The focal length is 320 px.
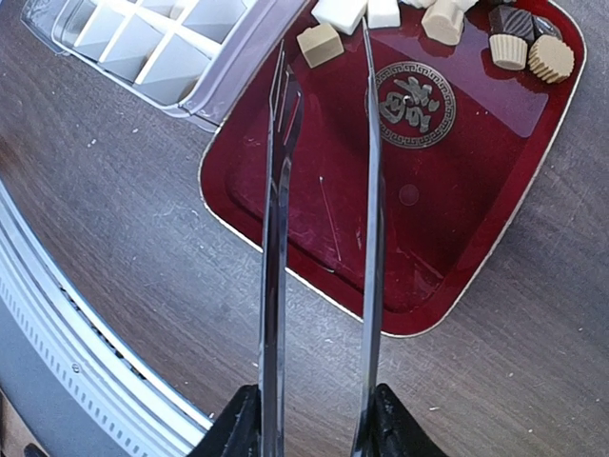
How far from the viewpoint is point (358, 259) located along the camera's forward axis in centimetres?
18.7

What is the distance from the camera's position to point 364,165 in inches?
7.20

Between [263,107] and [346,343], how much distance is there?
0.516 feet

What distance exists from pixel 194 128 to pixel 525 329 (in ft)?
0.852

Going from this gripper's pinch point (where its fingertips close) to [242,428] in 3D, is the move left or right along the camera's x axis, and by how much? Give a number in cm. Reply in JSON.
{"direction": "left", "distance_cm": 1.8}

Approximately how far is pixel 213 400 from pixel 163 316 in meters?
0.075

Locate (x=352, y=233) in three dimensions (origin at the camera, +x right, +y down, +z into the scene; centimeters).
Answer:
(2.5, 0.4, 18.7)

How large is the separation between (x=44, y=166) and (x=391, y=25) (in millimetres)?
331

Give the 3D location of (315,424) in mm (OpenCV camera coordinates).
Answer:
(5, 141, 201)

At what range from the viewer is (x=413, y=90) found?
6.85 inches

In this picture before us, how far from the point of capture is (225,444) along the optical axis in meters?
0.060

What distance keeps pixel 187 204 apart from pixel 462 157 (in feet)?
0.585

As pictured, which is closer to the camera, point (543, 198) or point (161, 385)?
point (543, 198)

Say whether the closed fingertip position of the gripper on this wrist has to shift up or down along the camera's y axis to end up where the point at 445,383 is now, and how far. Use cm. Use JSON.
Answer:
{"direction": "down", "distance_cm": 4.8}

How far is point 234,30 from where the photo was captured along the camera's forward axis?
0.137m

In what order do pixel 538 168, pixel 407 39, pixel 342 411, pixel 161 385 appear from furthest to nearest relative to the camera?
pixel 161 385 → pixel 342 411 → pixel 407 39 → pixel 538 168

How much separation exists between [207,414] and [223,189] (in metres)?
0.176

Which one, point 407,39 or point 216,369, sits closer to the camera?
point 407,39

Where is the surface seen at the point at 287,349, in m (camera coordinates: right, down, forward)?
(-0.014, 0.081, 0.201)

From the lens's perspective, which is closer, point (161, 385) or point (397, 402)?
point (397, 402)

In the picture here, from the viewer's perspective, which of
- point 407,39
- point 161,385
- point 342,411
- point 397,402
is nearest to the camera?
point 397,402

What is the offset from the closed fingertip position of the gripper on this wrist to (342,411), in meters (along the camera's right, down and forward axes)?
(0.021, 0.073, 0.104)

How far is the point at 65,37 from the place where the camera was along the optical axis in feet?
0.582

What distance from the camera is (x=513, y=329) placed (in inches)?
6.74

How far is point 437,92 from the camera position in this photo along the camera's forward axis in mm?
171

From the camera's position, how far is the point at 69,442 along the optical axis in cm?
26.5

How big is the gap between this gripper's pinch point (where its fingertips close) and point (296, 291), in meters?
0.107
